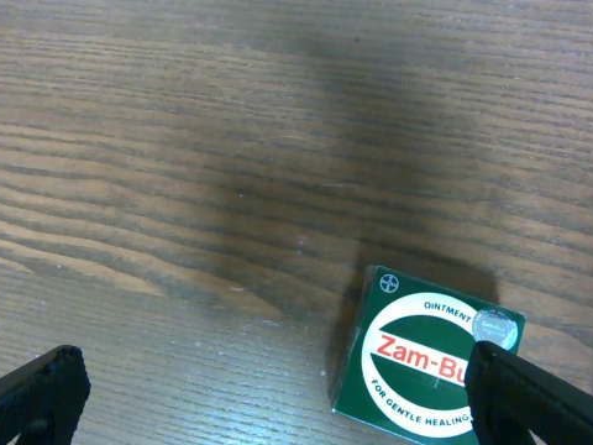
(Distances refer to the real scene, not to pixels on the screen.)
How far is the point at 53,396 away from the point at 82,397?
14mm

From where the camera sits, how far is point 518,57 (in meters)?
0.217

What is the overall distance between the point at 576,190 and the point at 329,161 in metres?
0.119

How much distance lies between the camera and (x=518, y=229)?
0.652ft

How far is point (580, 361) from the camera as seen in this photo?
18.6cm

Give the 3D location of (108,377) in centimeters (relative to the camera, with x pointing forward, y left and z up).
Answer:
(18.9, 9.3, -7.6)

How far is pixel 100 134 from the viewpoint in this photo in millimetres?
215

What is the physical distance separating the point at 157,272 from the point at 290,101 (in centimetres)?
11.4

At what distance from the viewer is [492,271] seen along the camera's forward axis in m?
0.195

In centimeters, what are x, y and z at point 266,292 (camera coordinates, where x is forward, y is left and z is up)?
(19.5, 1.5, -3.4)

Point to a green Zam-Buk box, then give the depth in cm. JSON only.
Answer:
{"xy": [424, 360], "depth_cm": 16.3}

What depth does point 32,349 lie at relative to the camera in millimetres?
192

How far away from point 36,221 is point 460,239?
0.719 feet

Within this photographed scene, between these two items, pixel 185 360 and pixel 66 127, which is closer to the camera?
pixel 185 360

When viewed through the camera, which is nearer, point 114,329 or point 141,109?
point 114,329

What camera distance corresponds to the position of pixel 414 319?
167 millimetres

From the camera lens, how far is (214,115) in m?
0.215
